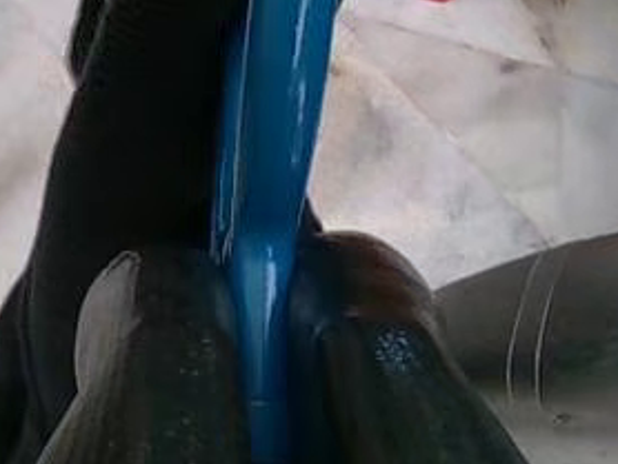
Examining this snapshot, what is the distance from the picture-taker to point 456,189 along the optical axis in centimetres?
107.9

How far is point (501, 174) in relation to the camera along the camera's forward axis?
1106 millimetres

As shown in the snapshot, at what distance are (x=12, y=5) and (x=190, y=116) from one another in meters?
1.003

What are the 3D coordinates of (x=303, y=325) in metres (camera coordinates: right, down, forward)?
(-0.001, 0.008, 0.082)

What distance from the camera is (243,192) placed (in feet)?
0.291

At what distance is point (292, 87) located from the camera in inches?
3.33

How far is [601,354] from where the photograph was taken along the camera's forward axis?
0.995 feet

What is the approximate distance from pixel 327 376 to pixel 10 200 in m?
0.898

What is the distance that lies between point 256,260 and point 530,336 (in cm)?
25.0

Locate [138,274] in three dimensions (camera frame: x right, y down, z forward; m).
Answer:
(-0.016, 0.004, 0.081)

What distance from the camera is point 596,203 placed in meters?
1.123

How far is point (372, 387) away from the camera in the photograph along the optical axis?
0.069 metres

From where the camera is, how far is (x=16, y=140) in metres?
0.946

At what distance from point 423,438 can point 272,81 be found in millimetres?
37

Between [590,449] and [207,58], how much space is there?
10.10 inches

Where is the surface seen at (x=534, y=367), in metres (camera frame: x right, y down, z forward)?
(0.076, 0.047, 0.321)

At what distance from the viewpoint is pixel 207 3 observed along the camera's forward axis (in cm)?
10.3

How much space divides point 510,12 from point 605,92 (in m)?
0.162
